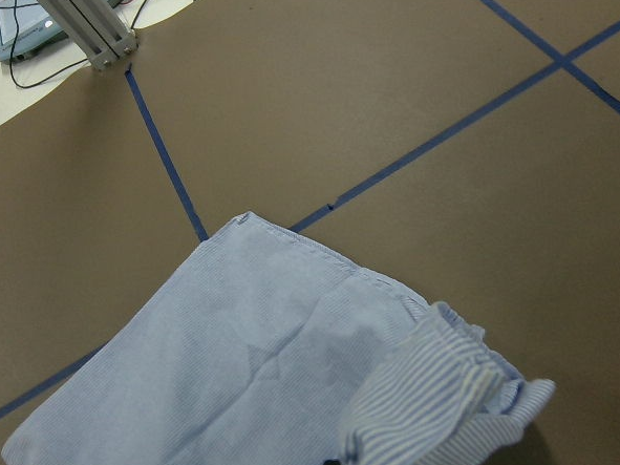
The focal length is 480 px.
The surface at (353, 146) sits 0.497 meters from the camera.
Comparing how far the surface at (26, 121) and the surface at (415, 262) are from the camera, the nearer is the surface at (415, 262).
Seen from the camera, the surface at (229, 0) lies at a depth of 0.654 meters.
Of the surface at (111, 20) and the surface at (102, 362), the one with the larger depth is the surface at (111, 20).
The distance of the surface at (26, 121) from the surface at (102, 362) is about 0.395 meters.
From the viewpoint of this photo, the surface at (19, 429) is 0.463 meters away.
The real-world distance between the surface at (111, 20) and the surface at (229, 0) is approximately 0.155 meters.
